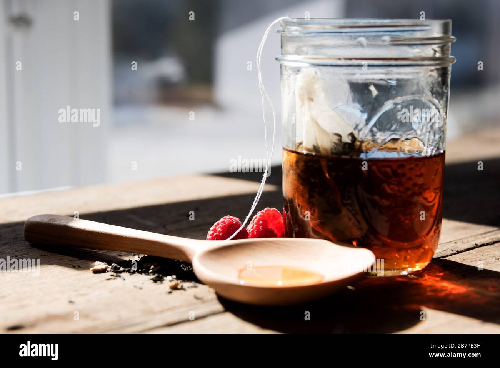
* **estimated width of the glass mason jar near (367,135):** 0.073 meters
* **the glass mason jar near (367,135) longest visible dimension:** 0.115 meters
* **depth reading for the tea bag string near (263,116):** 0.446 meters
